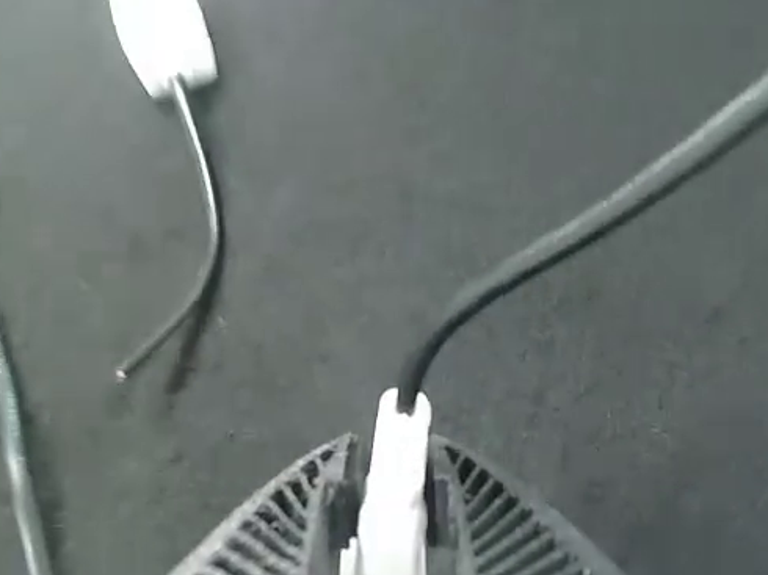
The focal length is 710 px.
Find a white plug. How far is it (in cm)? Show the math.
Pixel: (165, 39)
Edges: (126, 51), (206, 29)
Size in the image = sqrt((206 - 126)^2 + (51 - 29)^2) = 83 px
Real size: about 3.0 cm
Depth = focal length * real size / size in the image = 710 * 3.0 / 83 = 25.7 cm
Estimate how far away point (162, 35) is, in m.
0.26
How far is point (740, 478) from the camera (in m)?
0.17
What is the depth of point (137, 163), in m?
0.26
